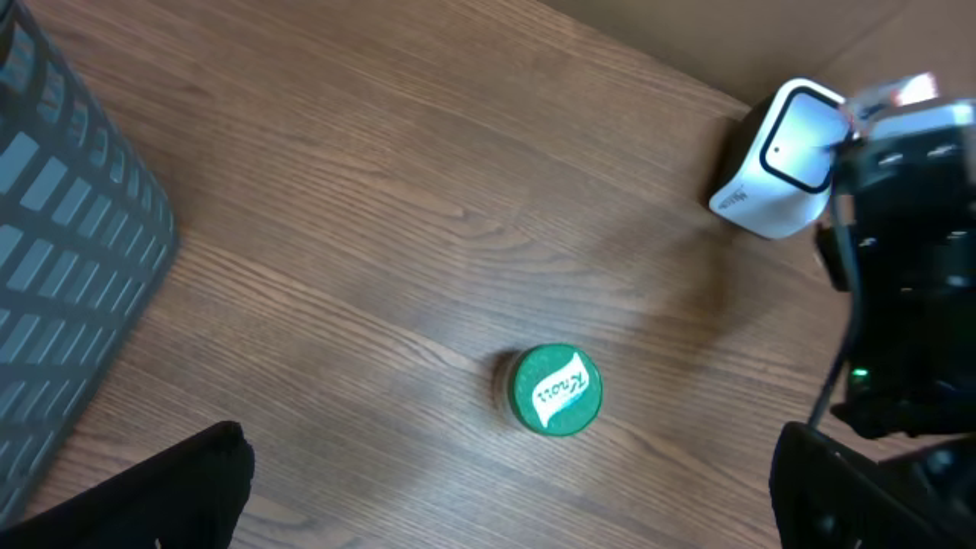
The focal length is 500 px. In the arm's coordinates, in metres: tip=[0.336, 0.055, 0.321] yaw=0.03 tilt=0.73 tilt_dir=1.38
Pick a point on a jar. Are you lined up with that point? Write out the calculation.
Jar: at (552, 391)
Where the gripper would land if lowered vertically: (409, 414)
Gap right in the image ≈ 0.095 m
Gap up in the image ≈ 0.017 m
Image right, in the arm's axes = (cos(yaw), sin(yaw)) = (cos(0.03), sin(0.03)) = (1.000, 0.030)
Image up, in the arm's axes = (-sin(yaw), cos(yaw)) = (-0.030, 1.000)
Move = gap right · image right + gap up · image up = 0.095 · (1.000, 0.030) + 0.017 · (-0.030, 1.000) = (0.094, 0.020) m
Goal = tip + move = (0.336, 0.055) + (0.094, 0.020) = (0.430, 0.075) m
Length of the move = √(0.094² + 0.020²) = 0.096 m
Lined up (within 0.02 m)? 0.096 ≥ 0.02, so no
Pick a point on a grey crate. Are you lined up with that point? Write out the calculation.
Grey crate: at (63, 261)
Where the gripper would land if lowered vertically: (409, 414)
Gap right in the image ≈ -0.190 m
Gap up in the image ≈ 0.079 m
Image right, in the arm's axes = (cos(yaw), sin(yaw)) = (cos(0.03), sin(0.03)) = (1.000, 0.030)
Image up, in the arm's axes = (-sin(yaw), cos(yaw)) = (-0.030, 1.000)
Move = gap right · image right + gap up · image up = -0.190 · (1.000, 0.030) + 0.079 · (-0.030, 1.000) = (-0.192, 0.073) m
Goal = tip + move = (0.336, 0.055) + (-0.192, 0.073) = (0.144, 0.128) m
Length of the move = √((-0.192)² + 0.073²) = 0.205 m
Lined up (within 0.02 m)? 0.205 ≥ 0.02, so no
